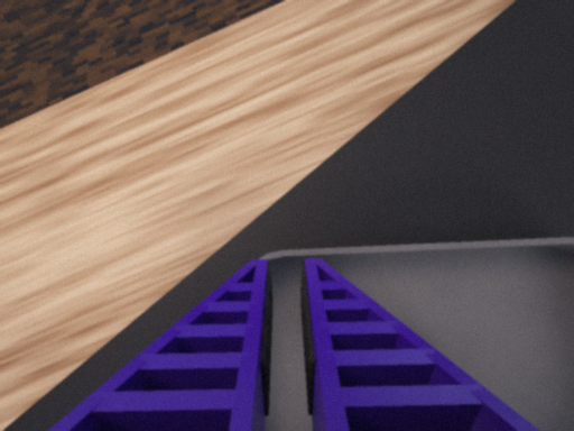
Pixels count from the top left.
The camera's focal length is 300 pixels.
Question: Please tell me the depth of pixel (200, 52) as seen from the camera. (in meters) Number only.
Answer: 0.158

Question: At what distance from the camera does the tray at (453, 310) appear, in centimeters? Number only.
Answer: 12.5

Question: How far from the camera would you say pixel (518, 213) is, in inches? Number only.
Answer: 5.2

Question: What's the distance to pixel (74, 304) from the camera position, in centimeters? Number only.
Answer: 14.4

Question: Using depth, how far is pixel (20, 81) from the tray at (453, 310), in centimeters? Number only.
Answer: 142.0

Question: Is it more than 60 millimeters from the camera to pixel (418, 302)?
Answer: Yep.

